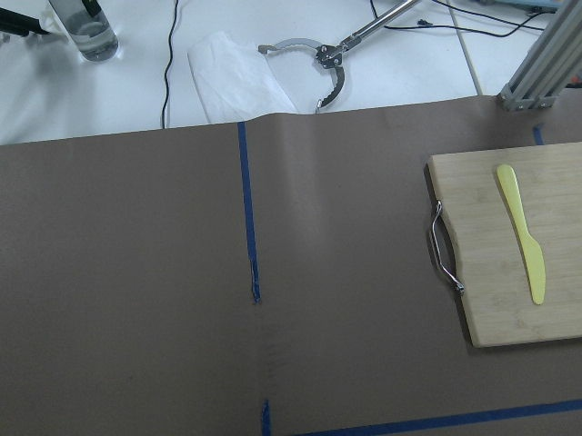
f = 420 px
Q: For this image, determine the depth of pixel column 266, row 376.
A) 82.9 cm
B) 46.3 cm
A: B) 46.3 cm
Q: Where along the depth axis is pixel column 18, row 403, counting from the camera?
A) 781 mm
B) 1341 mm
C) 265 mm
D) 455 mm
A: D) 455 mm
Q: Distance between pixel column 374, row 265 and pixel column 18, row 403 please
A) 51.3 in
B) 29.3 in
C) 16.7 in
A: C) 16.7 in
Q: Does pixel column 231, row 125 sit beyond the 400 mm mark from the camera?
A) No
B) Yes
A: B) Yes
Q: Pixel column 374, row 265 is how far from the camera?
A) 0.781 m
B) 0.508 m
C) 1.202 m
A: B) 0.508 m
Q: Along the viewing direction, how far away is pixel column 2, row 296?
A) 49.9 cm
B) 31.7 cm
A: A) 49.9 cm
